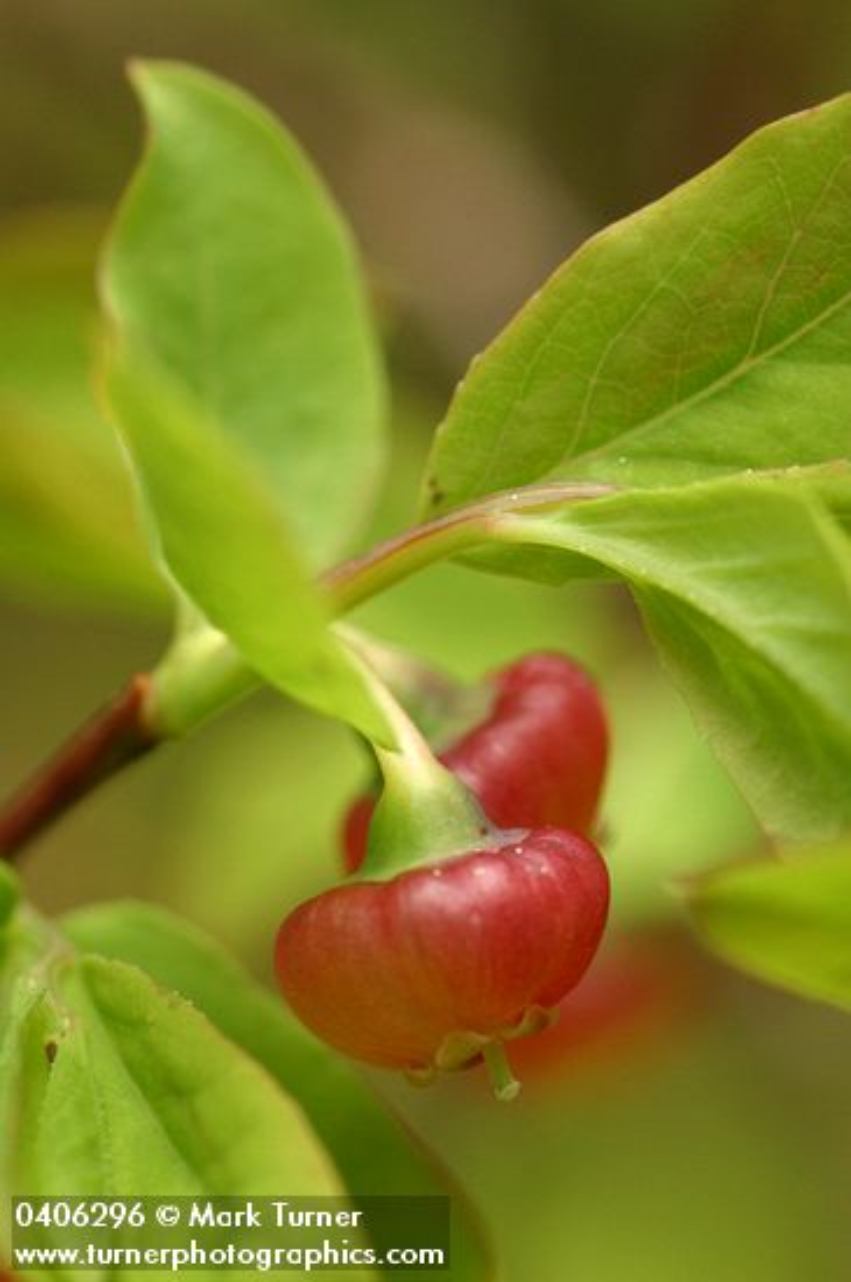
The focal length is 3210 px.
Q: What is the depth value of the green leaf at (250, 297), in cm?
A: 7.2 centimetres.
Q: need distance the green stem at (416, 800) to the green leaf at (250, 297)
[cm]
A: 2.1 centimetres.
Q: So how far is pixel (770, 334) from pixel (199, 444), in cm?
A: 1.3 centimetres.
Q: What is the Euclidean distance between pixel (199, 350) and pixel (824, 740), in cm?
A: 2.5 centimetres.
Q: Camera distance of the green stem at (416, 800), in cm?
A: 5.4 centimetres.
Q: Which lies at a shorter distance from the camera: pixel (199, 444) or pixel (199, 350)?
A: Pixel (199, 444).
